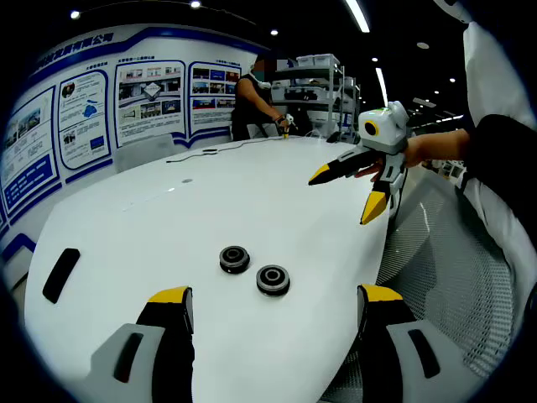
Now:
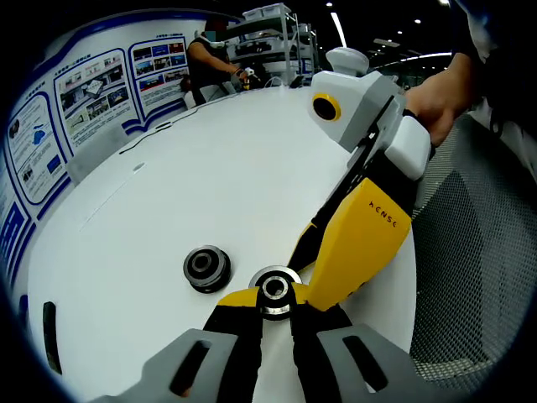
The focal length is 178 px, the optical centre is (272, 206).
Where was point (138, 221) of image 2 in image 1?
[185, 220]
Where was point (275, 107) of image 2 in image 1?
[308, 160]
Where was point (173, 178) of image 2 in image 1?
[217, 199]
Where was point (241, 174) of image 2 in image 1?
[269, 209]
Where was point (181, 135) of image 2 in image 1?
[226, 165]
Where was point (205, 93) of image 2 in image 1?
[250, 130]
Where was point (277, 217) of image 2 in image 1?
[286, 241]
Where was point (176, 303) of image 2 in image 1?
[206, 275]
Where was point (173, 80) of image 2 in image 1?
[224, 107]
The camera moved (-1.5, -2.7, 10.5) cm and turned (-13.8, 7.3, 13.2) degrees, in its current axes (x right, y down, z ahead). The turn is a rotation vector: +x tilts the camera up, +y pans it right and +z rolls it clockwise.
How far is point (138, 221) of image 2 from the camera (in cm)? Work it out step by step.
Match in image 1: (185, 220)
Lens distortion: too large to triangulate
Depth ≈ 22.4 cm
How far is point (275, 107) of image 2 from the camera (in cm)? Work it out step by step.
Match in image 1: (308, 160)
Lens distortion: too large to triangulate
Depth ≈ 64.5 cm
